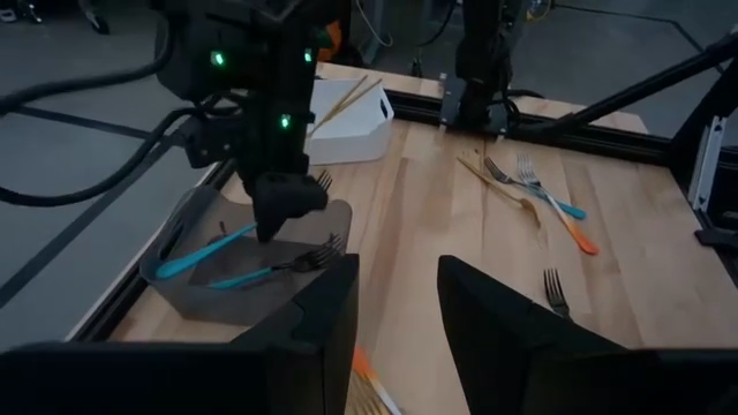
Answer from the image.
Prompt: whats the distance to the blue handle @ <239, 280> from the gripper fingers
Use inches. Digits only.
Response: 14.5

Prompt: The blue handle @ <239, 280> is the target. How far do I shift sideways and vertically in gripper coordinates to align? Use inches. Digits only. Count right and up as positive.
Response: [-6.5, -6.6]

